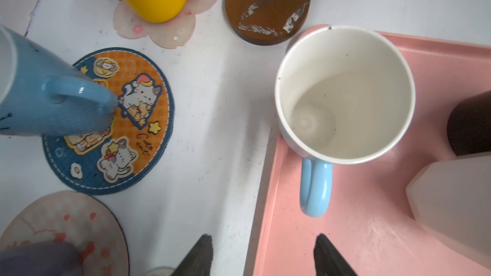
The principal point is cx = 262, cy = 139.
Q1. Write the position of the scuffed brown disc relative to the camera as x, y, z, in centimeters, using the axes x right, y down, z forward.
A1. (0.5, -16.0, 23.3)

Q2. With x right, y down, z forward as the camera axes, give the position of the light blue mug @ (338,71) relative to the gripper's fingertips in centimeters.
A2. (6.4, -10.1, 5.8)

